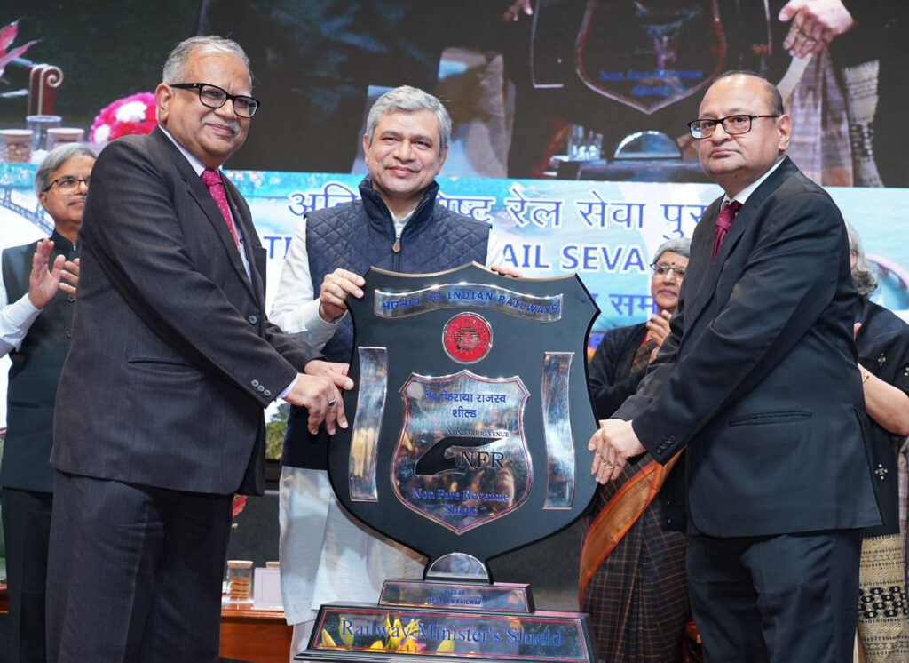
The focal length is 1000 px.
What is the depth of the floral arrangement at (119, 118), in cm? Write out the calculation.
Opposite edges: (91, 126), (156, 110)
True size ~ 30.4 cm
Size in pixels = sqrt((156 - 91)**2 + (126 - 110)**2) = 67 px
Distance = focal length * true size / size in pixels = 1000 * 30.4 / 67 = 453.7 cm
